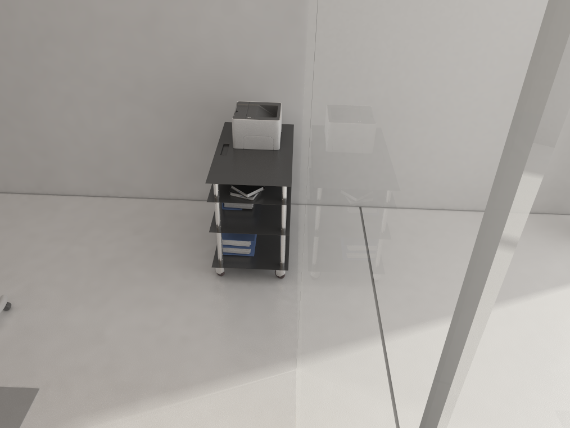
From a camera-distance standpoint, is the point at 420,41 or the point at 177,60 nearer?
the point at 420,41

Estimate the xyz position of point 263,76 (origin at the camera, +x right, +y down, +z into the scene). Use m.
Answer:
(-0.17, -1.10, 3.98)

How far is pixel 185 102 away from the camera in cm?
413

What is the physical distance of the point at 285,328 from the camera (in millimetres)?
3381

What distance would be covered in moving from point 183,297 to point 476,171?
3558 mm

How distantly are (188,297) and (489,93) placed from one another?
3.57 metres

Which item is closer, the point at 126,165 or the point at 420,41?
the point at 420,41

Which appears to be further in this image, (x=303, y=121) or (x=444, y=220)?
(x=303, y=121)

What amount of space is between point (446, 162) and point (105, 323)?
3487 millimetres

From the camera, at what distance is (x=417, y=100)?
11.5 inches

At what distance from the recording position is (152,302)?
11.6 ft

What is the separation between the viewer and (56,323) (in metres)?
3.37

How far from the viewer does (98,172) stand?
4538 mm

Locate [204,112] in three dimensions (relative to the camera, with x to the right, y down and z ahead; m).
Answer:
(-0.68, -0.85, 4.17)

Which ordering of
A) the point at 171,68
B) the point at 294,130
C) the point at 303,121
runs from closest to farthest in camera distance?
the point at 303,121 → the point at 171,68 → the point at 294,130

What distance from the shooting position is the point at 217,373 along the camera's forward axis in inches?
121

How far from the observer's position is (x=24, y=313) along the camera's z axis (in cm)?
344

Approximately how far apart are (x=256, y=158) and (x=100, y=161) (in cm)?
171

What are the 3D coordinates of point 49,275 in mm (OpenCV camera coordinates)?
(-1776, 466, 3755)

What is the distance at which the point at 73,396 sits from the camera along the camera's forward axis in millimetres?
2905

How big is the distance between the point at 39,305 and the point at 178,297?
3.15ft

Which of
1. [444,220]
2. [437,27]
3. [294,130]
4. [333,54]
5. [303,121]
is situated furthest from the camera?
[294,130]

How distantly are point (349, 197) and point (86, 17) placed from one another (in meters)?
3.82
